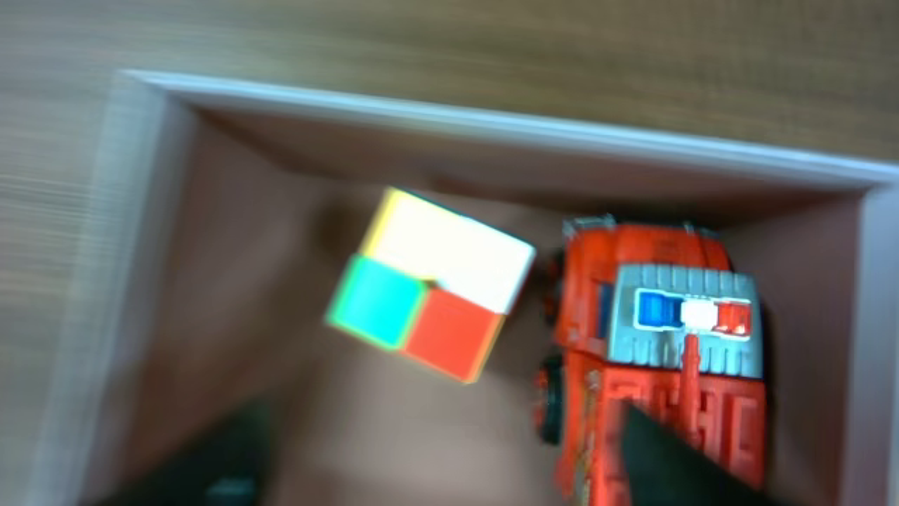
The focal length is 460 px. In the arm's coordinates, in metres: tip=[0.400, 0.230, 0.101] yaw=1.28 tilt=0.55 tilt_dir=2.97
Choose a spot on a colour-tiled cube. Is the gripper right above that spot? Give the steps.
Colour-tiled cube: pixel (438, 267)
Spot straight below the gripper: (456, 380)
Error right in the picture ≈ -0.006 m
Error up in the picture ≈ 0.036 m
Picture right, in the arm's axes = (cos(yaw), sin(yaw)) = (cos(1.28), sin(1.28)) = (0.287, 0.958)
Picture up, in the arm's axes = (-sin(yaw), cos(yaw)) = (-0.958, 0.287)
Move = error right * picture right + error up * picture up = -0.006 * (0.287, 0.958) + 0.036 * (-0.958, 0.287) = (-0.036, 0.005) m
Goal = tip + move = (0.400, 0.230) + (-0.036, 0.005) = (0.364, 0.235) m
Distance to move = sqrt((-0.036)^2 + 0.005^2) = 0.036 m
Lined up (within 0.02 m)? 0.036 >= 0.02, so no
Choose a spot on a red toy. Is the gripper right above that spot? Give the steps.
Red toy: pixel (653, 311)
Spot straight below the gripper: (456, 380)
Error right in the picture ≈ 0.057 m
Error up in the picture ≈ 0.022 m
Picture right, in the arm's axes = (cos(yaw), sin(yaw)) = (cos(1.28), sin(1.28)) = (0.287, 0.958)
Picture up, in the arm's axes = (-sin(yaw), cos(yaw)) = (-0.958, 0.287)
Move = error right * picture right + error up * picture up = 0.057 * (0.287, 0.958) + 0.022 * (-0.958, 0.287) = (-0.005, 0.061) m
Goal = tip + move = (0.400, 0.230) + (-0.005, 0.061) = (0.395, 0.291) m
Distance to move = sqrt((-0.005)^2 + 0.061^2) = 0.061 m
Lined up (within 0.02 m)? 0.061 >= 0.02, so no
